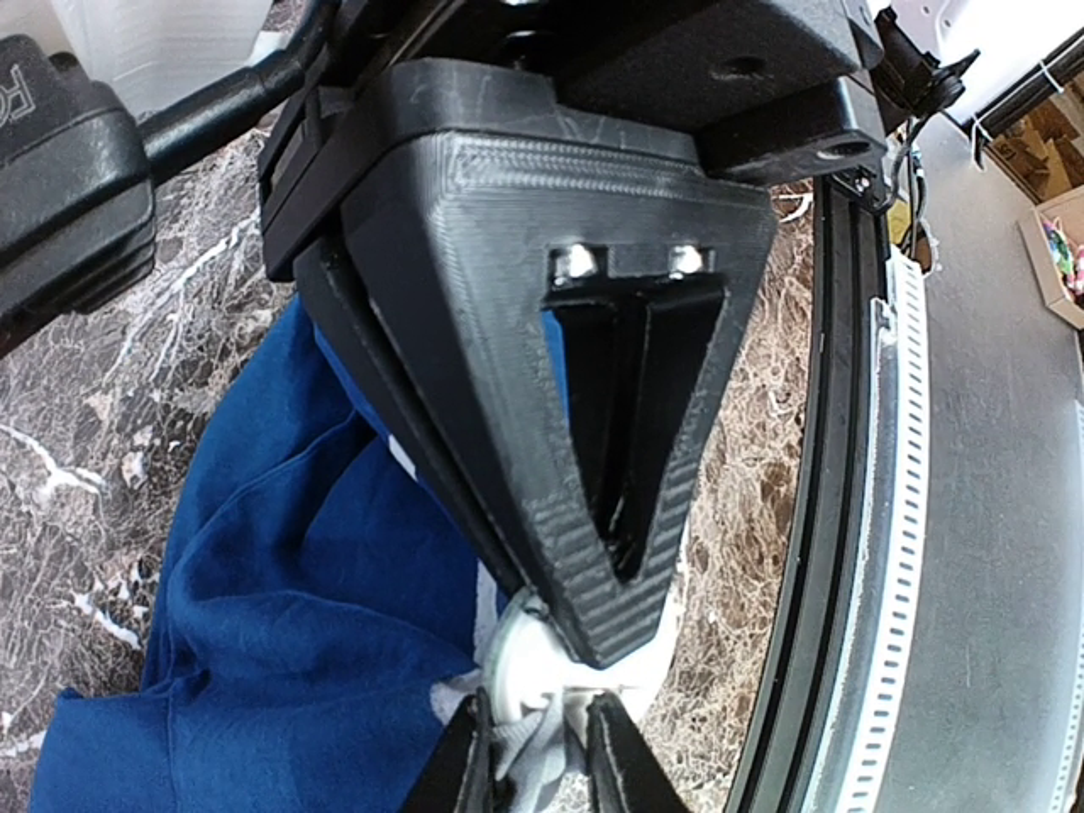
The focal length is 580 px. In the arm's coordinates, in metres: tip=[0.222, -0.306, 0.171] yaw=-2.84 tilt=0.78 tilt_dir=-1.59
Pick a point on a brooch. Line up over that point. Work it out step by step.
Brooch: at (512, 658)
Going straight down, the gripper lands at: (432, 642)
Error right in the image ≈ -0.008 m, ignoring height (the point only appears right of the landing spot because of the viewpoint)
Error up in the image ≈ 0.013 m, ignoring height (the point only appears below the landing spot because of the viewpoint)
Image right, in the arm's axes = (cos(yaw), sin(yaw)) = (cos(-2.84), sin(-2.84)) = (-0.955, -0.297)
Image up, in the arm's axes = (-sin(yaw), cos(yaw)) = (0.297, -0.955)
Move = error right × image right + error up × image up = -0.008 × (-0.955, -0.297) + 0.013 × (0.297, -0.955) = (0.012, -0.010) m
New position = tip + move = (0.222, -0.306) + (0.012, -0.010) = (0.234, -0.316) m
Length of the move = √(0.012² + (-0.010)²) = 0.016 m
Lined up before moving (within 0.02 m)? 0.016 < 0.02, so yes
